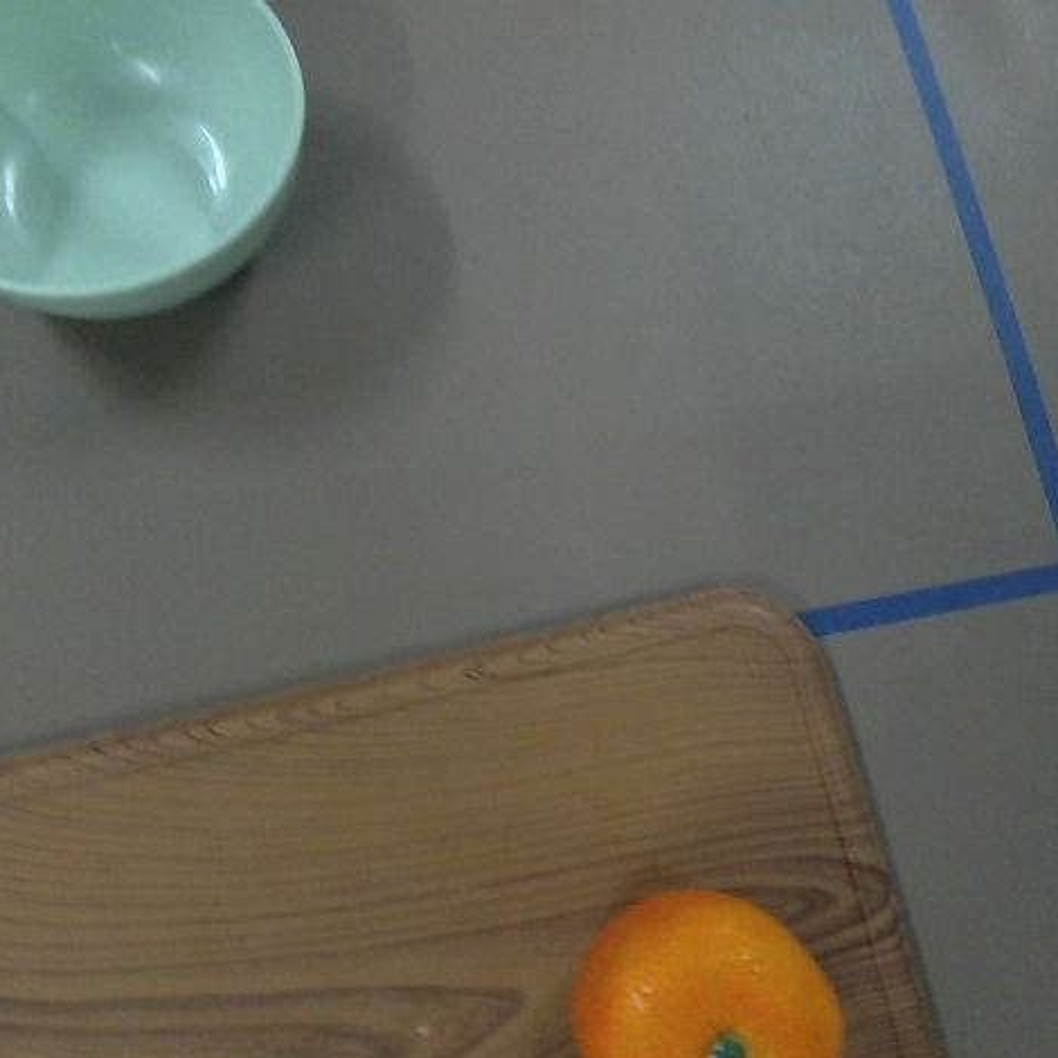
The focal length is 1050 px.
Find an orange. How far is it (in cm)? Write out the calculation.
Location: (696, 989)
Edge pixels: (577, 984), (831, 984)
Apparent size = 831 − 577 = 254 px
Actual size ≈ 6.8 cm
Depth = focal length × actual size / apparent size = 1050 × 6.8 / 254 = 28.1 cm
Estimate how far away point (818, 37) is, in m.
0.427
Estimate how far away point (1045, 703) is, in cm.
36.2
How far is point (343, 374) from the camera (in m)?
0.370
